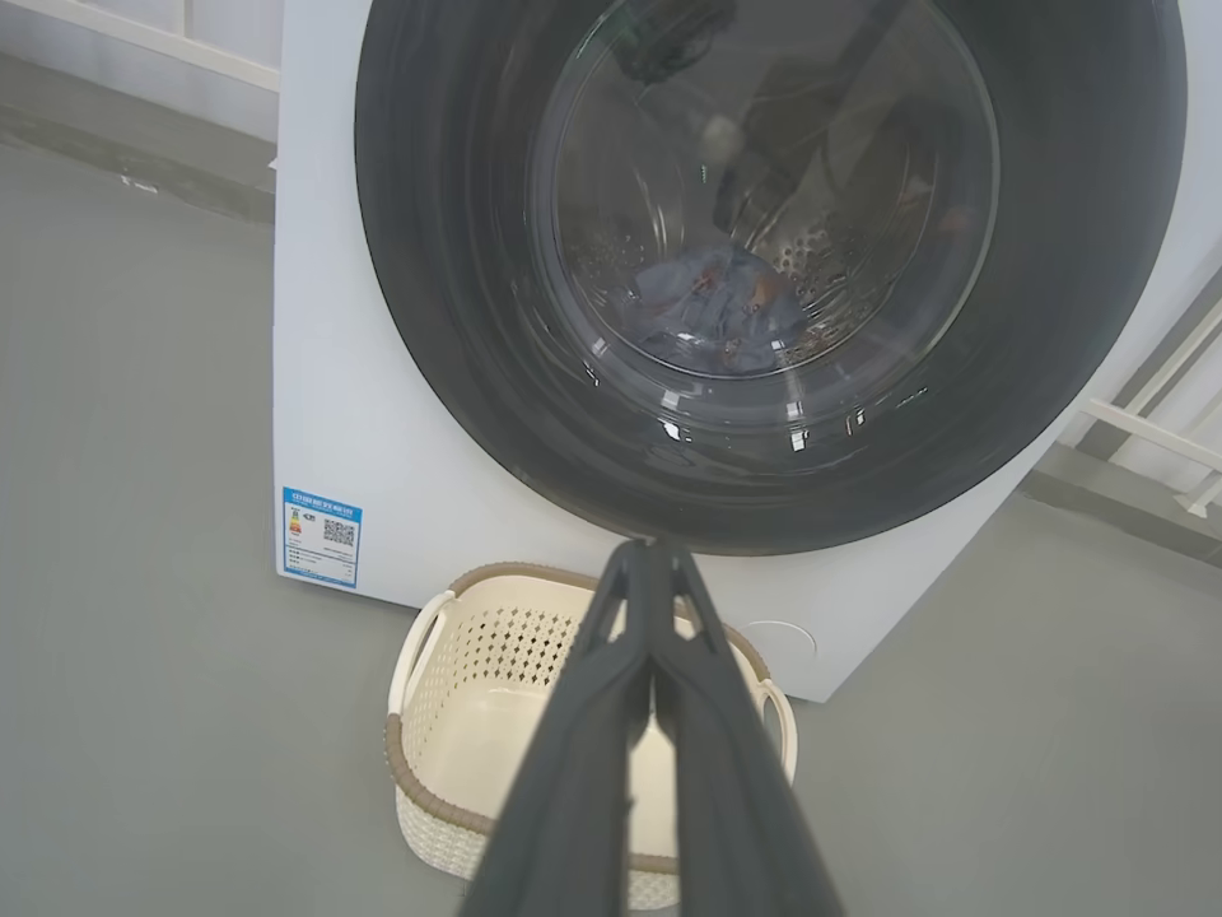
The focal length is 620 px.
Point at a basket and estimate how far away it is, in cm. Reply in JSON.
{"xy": [495, 628], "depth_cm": 52.0}
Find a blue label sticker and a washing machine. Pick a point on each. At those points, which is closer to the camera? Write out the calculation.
Blue label sticker: at (320, 520), depth: about 51.3 cm
Washing machine: at (551, 310), depth: about 42.1 cm
Depths: 42.1 < 51.3
Closer to the camera: washing machine
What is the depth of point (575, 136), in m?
0.372
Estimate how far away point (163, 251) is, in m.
0.903
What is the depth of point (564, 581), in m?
0.518
